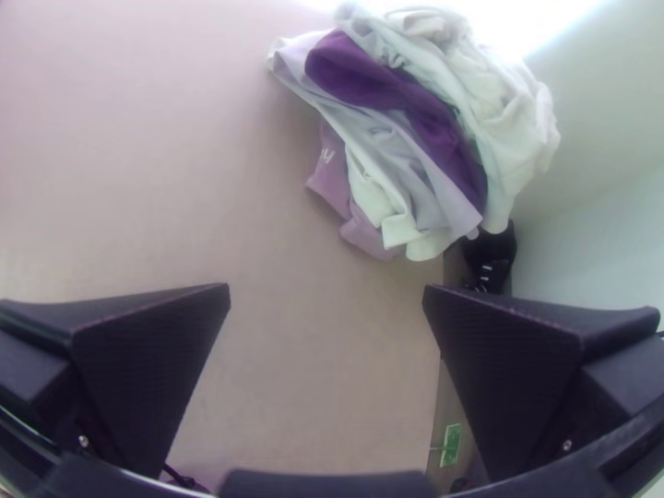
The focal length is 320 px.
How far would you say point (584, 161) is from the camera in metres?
0.914

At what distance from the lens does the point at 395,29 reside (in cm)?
22.2

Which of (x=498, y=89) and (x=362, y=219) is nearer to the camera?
(x=498, y=89)

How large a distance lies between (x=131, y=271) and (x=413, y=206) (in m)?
0.258

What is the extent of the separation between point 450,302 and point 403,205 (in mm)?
199

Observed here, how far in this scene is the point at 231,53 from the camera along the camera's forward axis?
31.5 centimetres

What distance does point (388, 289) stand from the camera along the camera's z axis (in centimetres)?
33.1

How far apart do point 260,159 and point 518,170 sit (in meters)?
0.246

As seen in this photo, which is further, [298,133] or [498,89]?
[298,133]

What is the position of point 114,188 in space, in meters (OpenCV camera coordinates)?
(-0.195, -0.048, 0.232)

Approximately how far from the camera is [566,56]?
1.769ft

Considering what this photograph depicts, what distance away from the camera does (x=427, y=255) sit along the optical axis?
31.4cm

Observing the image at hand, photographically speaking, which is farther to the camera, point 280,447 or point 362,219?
point 362,219

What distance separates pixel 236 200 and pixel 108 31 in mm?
288

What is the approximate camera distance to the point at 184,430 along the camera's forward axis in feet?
0.706

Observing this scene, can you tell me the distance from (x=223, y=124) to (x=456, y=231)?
25.1cm

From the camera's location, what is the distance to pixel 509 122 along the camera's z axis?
22.2 cm

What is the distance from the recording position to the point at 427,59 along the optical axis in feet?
0.756

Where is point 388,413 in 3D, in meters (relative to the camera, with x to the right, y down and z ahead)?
(0.059, 0.174, 0.297)

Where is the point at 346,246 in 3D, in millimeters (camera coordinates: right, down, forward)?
(14, -2, 320)

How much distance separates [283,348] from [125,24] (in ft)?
1.387
